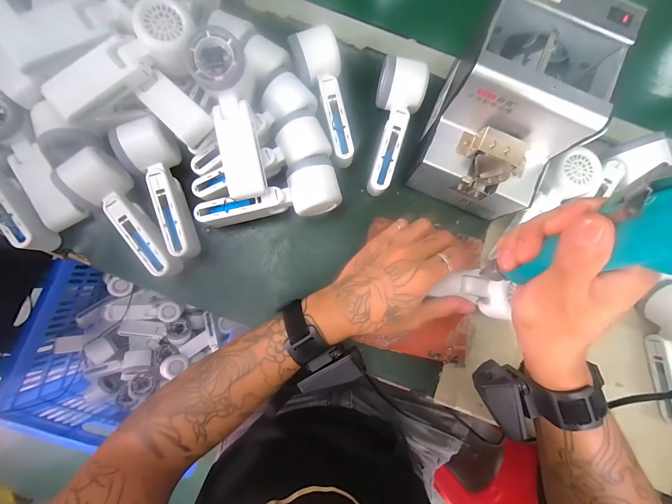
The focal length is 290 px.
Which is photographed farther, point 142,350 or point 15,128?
point 142,350

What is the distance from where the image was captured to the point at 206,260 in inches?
13.60

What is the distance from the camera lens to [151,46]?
0.288 m

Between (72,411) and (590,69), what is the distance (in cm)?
107.7

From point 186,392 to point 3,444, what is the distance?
116.9 centimetres

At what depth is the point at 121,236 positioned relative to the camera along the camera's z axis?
309mm

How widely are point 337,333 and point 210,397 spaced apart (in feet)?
0.432

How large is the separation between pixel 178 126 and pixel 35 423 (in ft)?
2.349

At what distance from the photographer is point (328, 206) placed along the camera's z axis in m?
0.341

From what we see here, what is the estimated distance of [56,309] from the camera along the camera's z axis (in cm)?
62.8

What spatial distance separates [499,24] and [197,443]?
1.602 ft

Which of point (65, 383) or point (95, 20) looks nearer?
point (95, 20)

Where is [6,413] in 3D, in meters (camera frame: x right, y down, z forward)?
(-0.641, 0.314, 0.557)

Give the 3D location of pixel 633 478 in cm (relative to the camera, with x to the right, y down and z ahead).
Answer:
(23.6, 18.0, 22.7)

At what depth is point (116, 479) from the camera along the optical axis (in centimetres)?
22.9

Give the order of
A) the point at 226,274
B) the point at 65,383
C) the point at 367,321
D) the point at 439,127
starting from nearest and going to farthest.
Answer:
the point at 367,321, the point at 439,127, the point at 226,274, the point at 65,383

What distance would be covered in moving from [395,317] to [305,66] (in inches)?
12.05

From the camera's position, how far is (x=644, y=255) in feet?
0.492

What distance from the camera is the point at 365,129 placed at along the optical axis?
1.207 ft

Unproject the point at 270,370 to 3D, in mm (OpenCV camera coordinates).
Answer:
(-63, 114, 274)

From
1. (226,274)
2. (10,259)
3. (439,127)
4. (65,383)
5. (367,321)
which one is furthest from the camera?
(65,383)

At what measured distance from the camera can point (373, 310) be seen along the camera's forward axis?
0.269 meters

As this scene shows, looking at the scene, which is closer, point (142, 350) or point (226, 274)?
point (226, 274)
